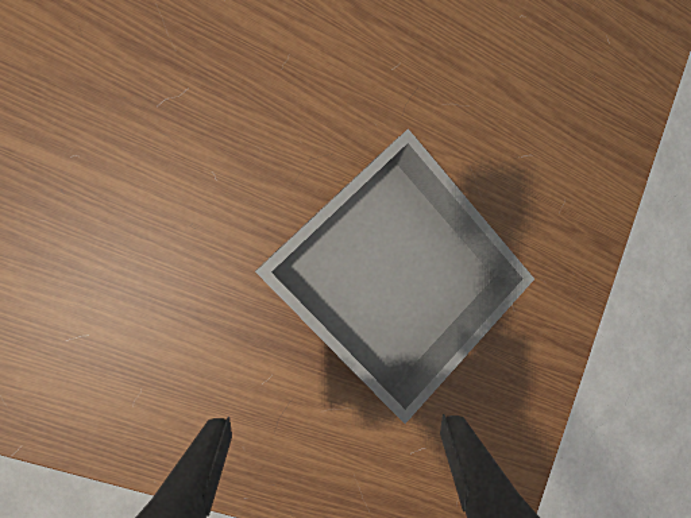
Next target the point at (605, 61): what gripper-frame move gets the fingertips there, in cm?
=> 22.3 cm right, 12.3 cm up, 26.3 cm forward.
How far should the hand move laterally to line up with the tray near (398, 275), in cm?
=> 4.4 cm right.
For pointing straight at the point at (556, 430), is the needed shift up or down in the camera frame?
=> Down.
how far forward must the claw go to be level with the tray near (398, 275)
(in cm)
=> Around 15.4 cm.
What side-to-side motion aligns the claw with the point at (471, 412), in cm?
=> 10.0 cm right.
